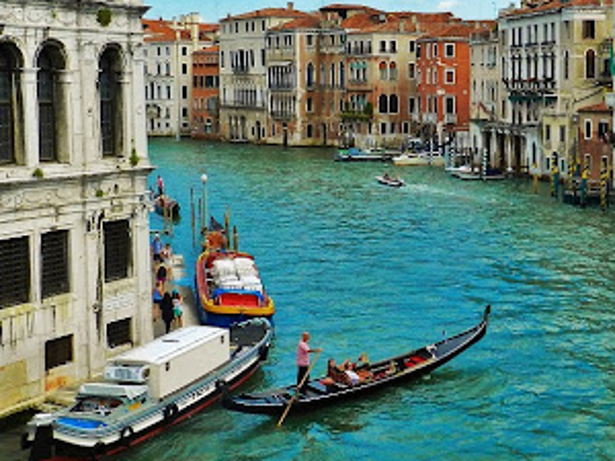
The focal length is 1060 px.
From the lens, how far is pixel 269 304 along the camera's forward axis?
81.8 feet

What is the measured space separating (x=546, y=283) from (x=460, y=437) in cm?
1247

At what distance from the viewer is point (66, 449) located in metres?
16.3

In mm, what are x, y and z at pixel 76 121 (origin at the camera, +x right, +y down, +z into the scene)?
(-3931, -1885, 18671)

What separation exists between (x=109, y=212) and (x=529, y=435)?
8279mm

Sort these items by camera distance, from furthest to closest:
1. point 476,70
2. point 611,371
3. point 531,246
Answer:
point 476,70 > point 531,246 > point 611,371

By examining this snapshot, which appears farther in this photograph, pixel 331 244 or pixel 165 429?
pixel 331 244

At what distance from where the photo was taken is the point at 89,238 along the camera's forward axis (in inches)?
743

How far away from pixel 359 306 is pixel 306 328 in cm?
248

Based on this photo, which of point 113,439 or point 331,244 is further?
point 331,244

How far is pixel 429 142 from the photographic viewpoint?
78578mm

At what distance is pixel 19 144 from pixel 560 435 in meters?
10.1

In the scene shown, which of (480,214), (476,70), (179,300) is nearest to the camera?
(179,300)

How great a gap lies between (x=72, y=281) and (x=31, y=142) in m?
2.48

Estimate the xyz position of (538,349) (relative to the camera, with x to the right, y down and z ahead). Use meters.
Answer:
(4.95, 2.56, 22.63)

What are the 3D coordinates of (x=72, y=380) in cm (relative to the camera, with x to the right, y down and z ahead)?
(-395, 252, 1885)

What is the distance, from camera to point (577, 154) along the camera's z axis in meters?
54.6

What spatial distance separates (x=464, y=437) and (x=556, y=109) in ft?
135

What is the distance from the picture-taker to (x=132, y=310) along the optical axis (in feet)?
65.7

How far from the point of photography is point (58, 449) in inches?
642

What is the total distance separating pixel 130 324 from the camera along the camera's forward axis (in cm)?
2008

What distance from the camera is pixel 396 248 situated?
1404 inches

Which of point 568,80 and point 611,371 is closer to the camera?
point 611,371
